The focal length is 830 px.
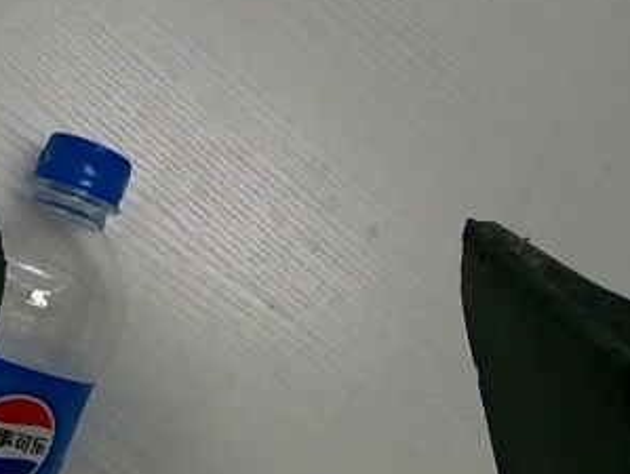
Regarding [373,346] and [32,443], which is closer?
[32,443]

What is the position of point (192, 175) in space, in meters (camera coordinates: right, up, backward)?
(-0.046, 0.023, -0.311)

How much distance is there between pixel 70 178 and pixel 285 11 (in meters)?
0.12

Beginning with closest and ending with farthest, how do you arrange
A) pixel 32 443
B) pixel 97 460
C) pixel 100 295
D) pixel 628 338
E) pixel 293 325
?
pixel 628 338
pixel 32 443
pixel 100 295
pixel 97 460
pixel 293 325

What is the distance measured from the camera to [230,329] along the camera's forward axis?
1.039 feet

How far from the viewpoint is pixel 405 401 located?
13.50 inches

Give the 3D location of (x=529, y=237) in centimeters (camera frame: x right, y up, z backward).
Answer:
(9.2, 0.1, -36.5)

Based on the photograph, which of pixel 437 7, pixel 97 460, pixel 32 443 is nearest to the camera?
pixel 32 443

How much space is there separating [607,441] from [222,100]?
24.5cm

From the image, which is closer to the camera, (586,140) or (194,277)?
(194,277)

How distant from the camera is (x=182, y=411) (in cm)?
31.0

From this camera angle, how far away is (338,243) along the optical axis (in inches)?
13.09

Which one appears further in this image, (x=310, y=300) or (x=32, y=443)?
(x=310, y=300)

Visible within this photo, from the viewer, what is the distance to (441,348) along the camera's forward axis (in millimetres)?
349

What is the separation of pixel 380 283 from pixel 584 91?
0.13 metres

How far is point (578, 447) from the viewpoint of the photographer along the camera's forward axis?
99 mm

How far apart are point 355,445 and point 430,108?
0.14 m

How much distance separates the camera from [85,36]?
0.969 ft

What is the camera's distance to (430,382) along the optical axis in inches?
13.66

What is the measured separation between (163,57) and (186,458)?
0.15 m

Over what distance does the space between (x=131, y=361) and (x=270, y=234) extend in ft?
0.23

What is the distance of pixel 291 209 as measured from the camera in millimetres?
325

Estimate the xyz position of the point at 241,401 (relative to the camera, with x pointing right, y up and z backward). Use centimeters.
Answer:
(-2.8, -6.1, -31.8)
